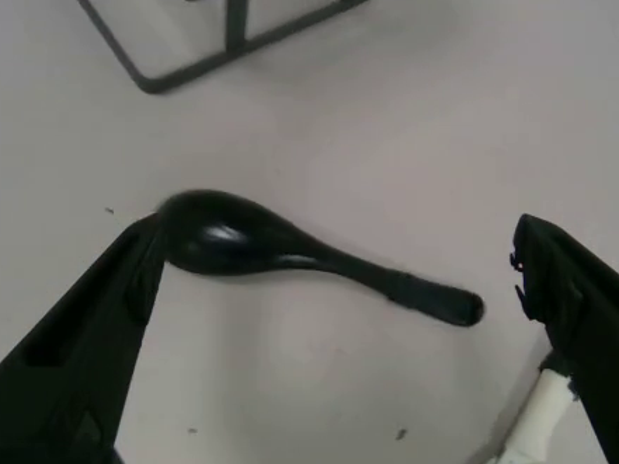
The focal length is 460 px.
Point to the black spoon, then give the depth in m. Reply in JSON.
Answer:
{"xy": [288, 257], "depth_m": 0.199}

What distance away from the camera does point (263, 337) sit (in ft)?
0.686

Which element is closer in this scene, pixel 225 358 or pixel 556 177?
pixel 225 358

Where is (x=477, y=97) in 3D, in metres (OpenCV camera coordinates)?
(0.104, -0.083, 0.280)

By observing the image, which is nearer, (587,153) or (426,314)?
(426,314)

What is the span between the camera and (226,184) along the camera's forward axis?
223 mm

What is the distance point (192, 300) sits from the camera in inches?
8.08

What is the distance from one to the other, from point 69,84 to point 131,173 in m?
0.052

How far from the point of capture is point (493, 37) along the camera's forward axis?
11.69 inches

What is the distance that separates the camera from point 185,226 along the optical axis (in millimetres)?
196

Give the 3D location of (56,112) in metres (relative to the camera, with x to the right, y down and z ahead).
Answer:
(-0.118, -0.055, 0.210)

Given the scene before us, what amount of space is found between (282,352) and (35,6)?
0.206 m

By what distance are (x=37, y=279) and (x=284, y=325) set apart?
109 mm

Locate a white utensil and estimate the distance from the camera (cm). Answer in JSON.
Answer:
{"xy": [529, 425], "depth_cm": 22.3}

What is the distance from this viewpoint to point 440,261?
0.244 metres

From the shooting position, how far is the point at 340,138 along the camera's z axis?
246 millimetres

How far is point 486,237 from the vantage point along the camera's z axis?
256 millimetres

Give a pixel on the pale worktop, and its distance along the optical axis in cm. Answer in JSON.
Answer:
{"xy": [456, 114], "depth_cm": 27.2}

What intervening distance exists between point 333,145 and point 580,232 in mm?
164

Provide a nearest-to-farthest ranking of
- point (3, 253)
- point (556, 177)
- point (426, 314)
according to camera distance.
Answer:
point (3, 253)
point (426, 314)
point (556, 177)
